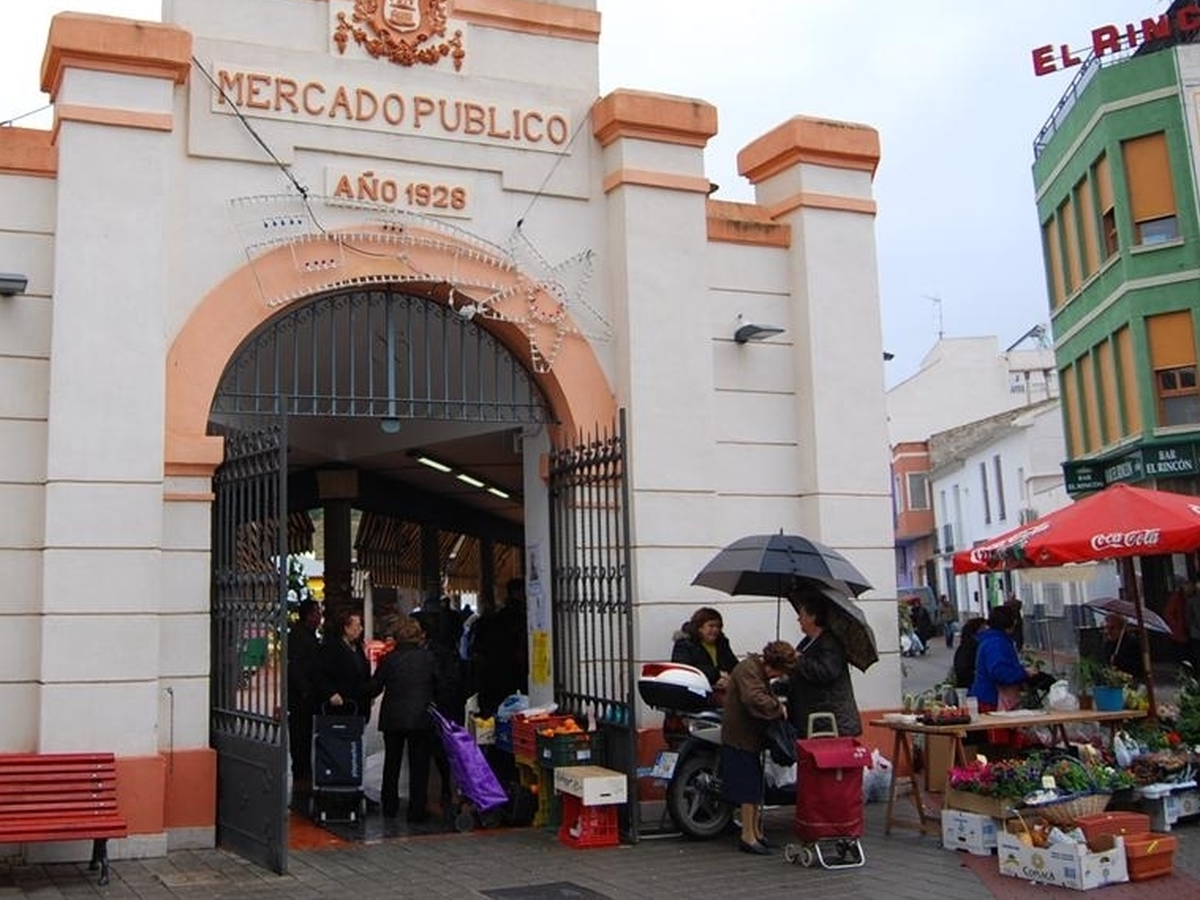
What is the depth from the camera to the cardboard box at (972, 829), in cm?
881.2
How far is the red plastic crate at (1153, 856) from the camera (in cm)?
818.0
